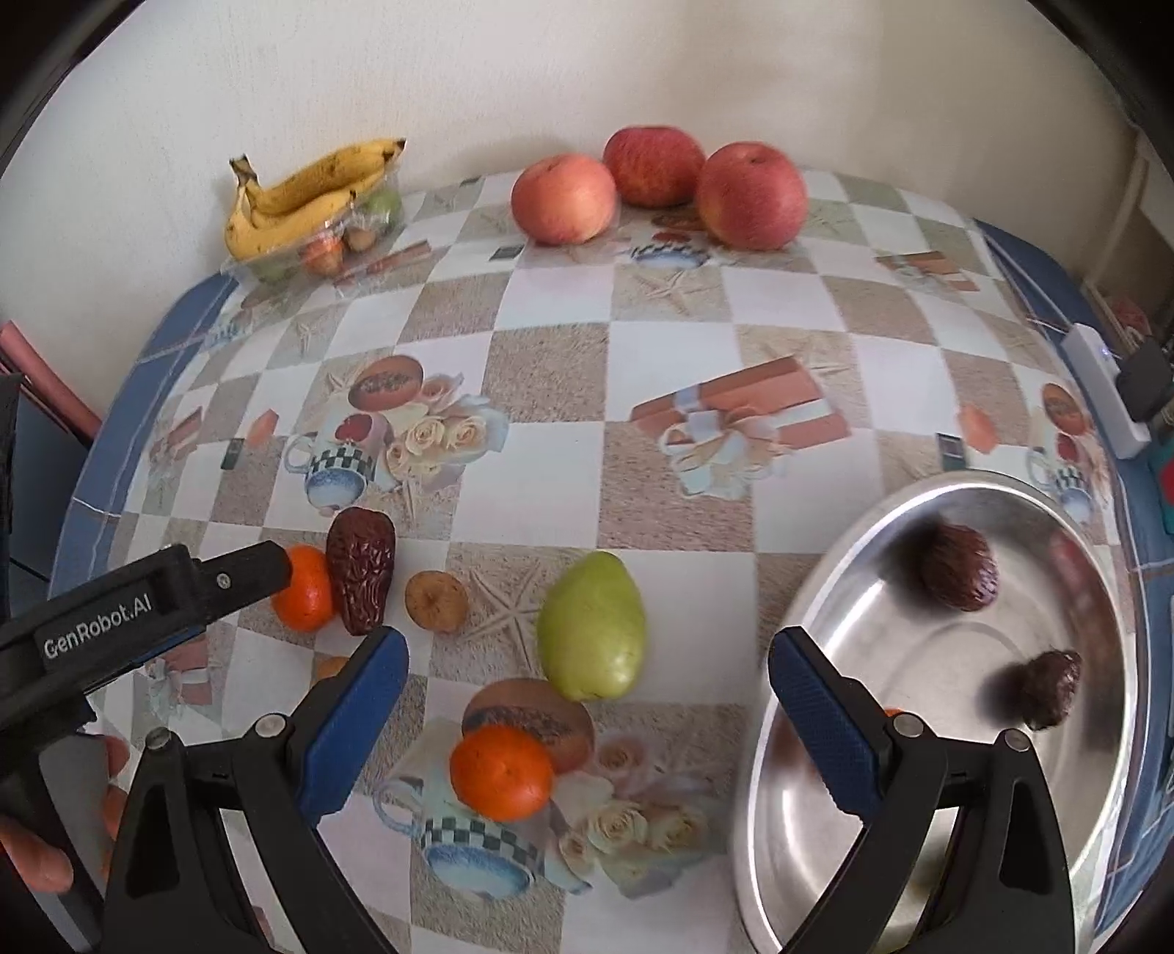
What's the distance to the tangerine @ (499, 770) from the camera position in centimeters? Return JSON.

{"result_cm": 12.9}

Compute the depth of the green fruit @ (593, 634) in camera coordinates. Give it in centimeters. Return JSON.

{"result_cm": 14.0}

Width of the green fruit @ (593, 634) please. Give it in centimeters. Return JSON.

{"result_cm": 3.7}

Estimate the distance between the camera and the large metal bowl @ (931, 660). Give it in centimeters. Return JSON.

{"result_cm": 14.4}

